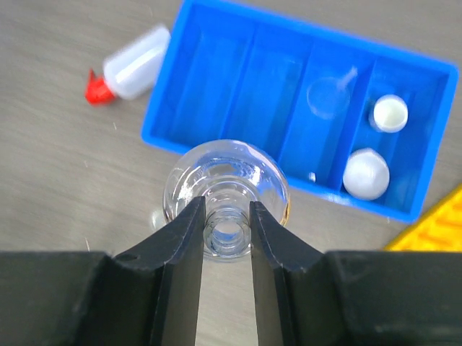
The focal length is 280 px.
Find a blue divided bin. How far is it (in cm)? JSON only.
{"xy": [216, 79], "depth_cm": 42.3}
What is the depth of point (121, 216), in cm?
42.3
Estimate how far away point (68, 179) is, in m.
0.427
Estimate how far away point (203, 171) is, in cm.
15.9
